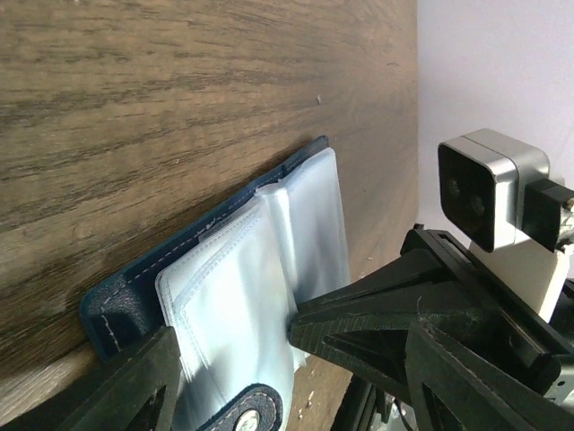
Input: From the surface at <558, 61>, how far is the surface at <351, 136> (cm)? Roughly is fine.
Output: 48 centimetres
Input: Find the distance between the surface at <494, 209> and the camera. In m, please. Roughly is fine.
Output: 0.14 metres
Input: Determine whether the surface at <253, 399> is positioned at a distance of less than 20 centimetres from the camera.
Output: yep
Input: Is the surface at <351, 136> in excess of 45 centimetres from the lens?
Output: nope
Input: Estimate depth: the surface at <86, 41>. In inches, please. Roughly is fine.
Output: 3 inches
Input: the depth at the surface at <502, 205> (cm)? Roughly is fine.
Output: 13 centimetres
